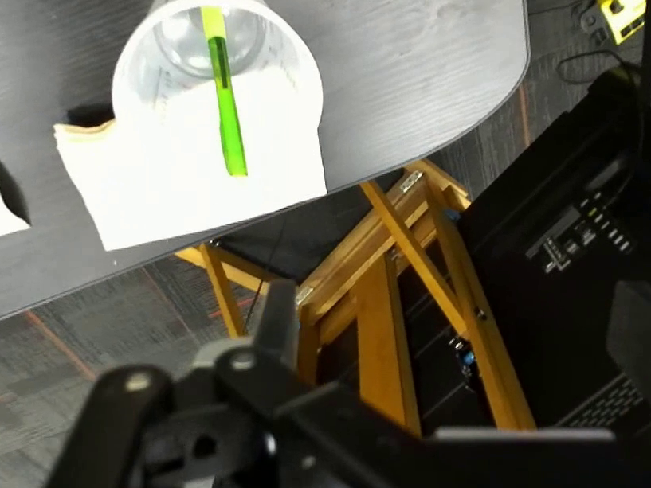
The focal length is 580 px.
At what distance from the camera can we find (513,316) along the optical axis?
38.61 inches

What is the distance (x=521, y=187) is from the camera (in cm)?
121.8

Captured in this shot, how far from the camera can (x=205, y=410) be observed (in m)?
0.11

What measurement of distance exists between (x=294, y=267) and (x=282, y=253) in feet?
0.22

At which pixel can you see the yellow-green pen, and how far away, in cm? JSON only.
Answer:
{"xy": [225, 101], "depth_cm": 29.8}

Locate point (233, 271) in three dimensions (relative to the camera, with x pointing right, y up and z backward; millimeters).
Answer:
(-245, -74, -1563)

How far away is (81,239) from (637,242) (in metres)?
0.76

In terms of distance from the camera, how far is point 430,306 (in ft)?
4.09

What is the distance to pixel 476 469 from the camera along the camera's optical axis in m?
0.08

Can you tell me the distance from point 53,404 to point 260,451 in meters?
2.02

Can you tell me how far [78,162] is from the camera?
36.8 cm

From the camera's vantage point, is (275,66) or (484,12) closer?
(275,66)

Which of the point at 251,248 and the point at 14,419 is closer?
the point at 251,248

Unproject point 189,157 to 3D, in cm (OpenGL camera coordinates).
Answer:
(-7.1, 4.5, -30.6)

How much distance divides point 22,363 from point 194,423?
1.89 meters

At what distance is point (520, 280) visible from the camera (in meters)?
1.02

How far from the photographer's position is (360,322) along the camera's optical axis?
140.7cm

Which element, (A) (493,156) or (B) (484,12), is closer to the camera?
(B) (484,12)
